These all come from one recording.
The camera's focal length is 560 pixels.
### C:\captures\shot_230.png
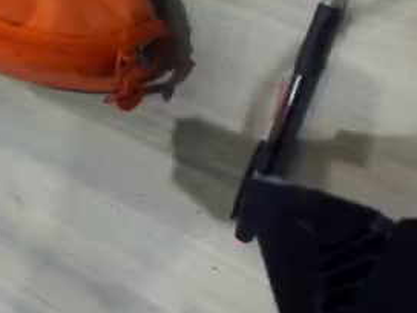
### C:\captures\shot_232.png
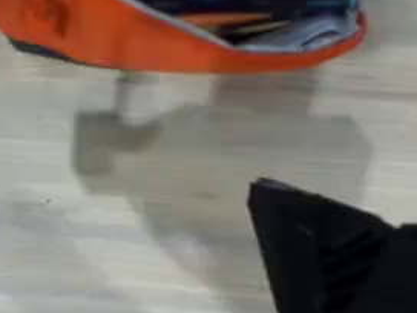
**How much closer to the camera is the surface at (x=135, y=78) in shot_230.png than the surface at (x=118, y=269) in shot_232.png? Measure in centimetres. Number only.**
13.5

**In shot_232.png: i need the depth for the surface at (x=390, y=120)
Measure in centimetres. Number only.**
38.6

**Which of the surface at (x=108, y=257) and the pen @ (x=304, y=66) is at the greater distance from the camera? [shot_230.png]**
surface at (x=108, y=257)

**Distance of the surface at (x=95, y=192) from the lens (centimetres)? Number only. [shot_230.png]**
34.5

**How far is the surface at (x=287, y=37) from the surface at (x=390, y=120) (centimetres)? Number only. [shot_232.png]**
10.0

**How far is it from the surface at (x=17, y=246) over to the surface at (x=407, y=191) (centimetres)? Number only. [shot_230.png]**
24.8

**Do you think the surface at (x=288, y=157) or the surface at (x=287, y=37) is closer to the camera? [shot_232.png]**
surface at (x=287, y=37)

